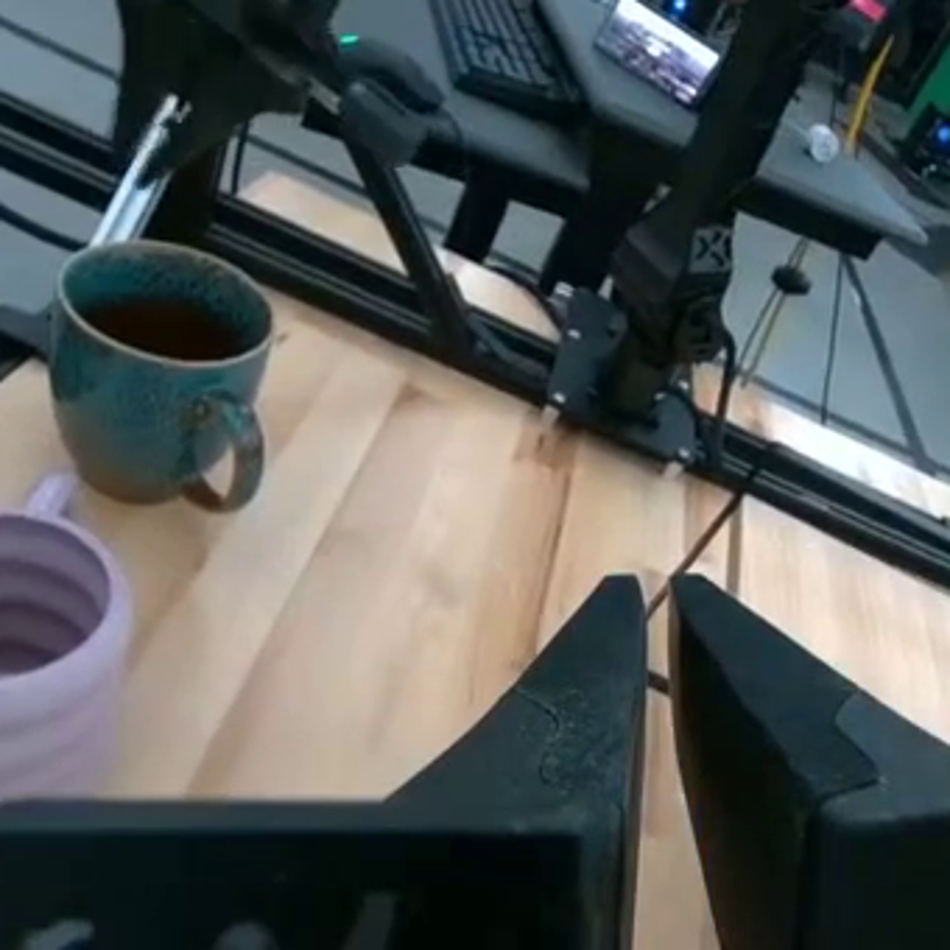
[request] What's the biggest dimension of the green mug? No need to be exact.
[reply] Around 134 millimetres long.
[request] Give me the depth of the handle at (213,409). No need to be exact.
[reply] Roughly 422 millimetres from the viewpoint.
